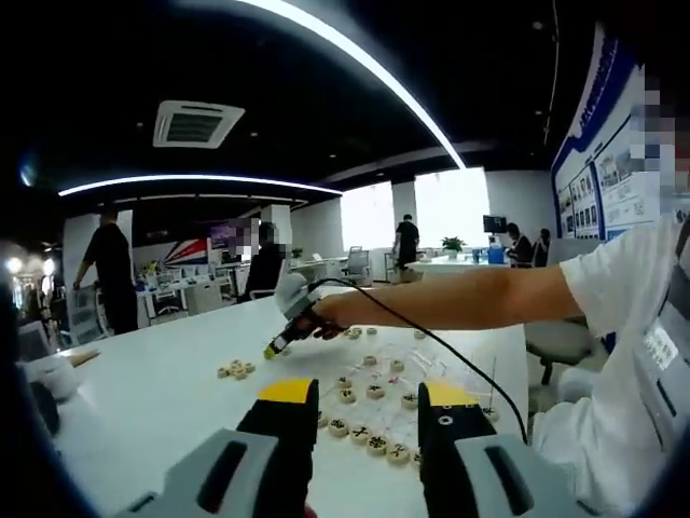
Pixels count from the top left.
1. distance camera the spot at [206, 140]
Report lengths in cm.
Depth: 186.5 cm.
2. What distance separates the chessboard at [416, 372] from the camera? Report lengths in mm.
I'd estimate 382 mm.
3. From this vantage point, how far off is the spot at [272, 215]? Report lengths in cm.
Looks like 599.6 cm.
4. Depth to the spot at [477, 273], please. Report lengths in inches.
Roughly 12.1 in.
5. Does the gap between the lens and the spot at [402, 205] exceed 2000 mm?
yes
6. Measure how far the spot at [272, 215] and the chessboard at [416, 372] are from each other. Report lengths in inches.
It comes to 256.6 in.
